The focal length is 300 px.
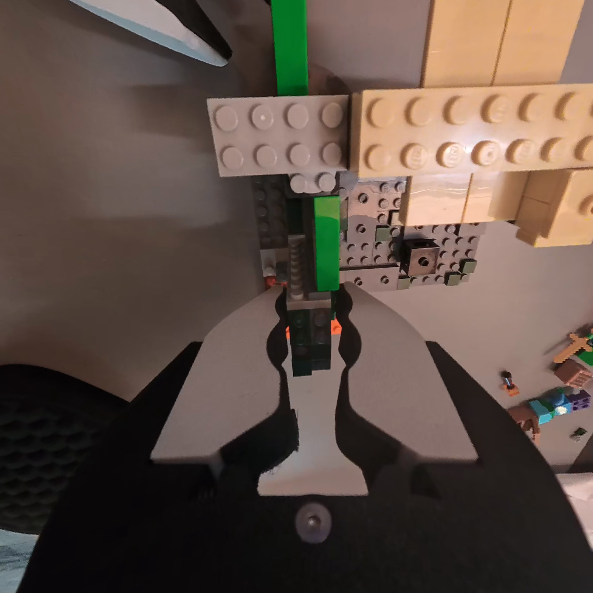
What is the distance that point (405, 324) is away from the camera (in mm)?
99

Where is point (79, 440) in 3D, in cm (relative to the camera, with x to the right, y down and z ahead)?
(-15.0, 10.1, 21.7)

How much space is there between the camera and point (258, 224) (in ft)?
0.544

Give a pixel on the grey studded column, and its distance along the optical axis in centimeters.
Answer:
[296,260], 14.0 centimeters

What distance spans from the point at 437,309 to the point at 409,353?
5.22 inches

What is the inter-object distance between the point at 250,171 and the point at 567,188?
0.075m

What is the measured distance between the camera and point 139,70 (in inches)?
5.35

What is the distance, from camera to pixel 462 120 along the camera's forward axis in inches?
2.45

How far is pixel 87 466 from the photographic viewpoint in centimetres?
6.2

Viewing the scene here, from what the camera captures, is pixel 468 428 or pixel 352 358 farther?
pixel 352 358

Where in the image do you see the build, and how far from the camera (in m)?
(382, 252), 0.172 m

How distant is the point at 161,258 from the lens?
177 mm

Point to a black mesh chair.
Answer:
(21, 437)

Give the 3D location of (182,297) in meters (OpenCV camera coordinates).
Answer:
(-0.068, 0.001, 0.189)

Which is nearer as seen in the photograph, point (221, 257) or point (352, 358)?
point (352, 358)

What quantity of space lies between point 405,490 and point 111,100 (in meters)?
0.179

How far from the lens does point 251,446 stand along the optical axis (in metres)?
0.067

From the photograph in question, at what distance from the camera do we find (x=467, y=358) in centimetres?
22.7

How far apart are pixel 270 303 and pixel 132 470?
0.065 meters

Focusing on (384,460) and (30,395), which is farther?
(30,395)
